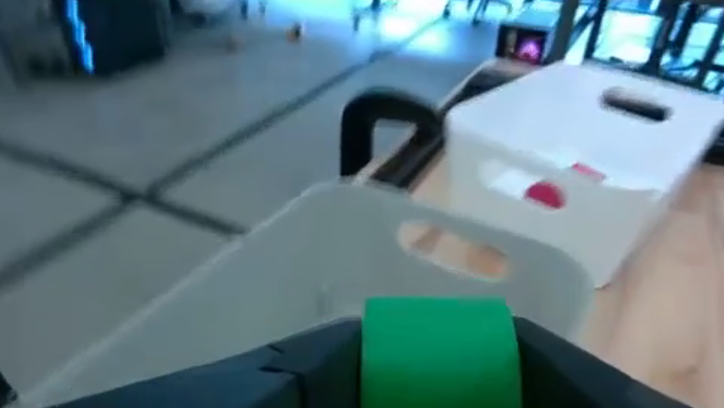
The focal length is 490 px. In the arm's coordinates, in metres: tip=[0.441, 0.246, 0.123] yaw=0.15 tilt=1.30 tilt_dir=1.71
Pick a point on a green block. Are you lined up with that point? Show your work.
Green block: pixel (438, 375)
Going straight down, the gripper lands at: (435, 341)
Error right in the picture ~ -0.002 m
Error up in the picture ~ -0.017 m
Picture right, in the arm's axes = (cos(yaw), sin(yaw)) = (cos(0.15), sin(0.15)) = (0.989, 0.149)
Picture up, in the arm's axes = (-sin(yaw), cos(yaw)) = (-0.149, 0.989)
Move = error right * picture right + error up * picture up = -0.002 * (0.989, 0.149) + (-0.017) * (-0.149, 0.989) = (0.001, -0.017) m
Target = tip + move = (0.441, 0.246) + (0.001, -0.017) = (0.442, 0.229) m
Length of the move = sqrt(0.001**2 + (-0.017)**2) = 0.017 m
Lined up (within 0.02 m)? 0.017 < 0.02, so yes
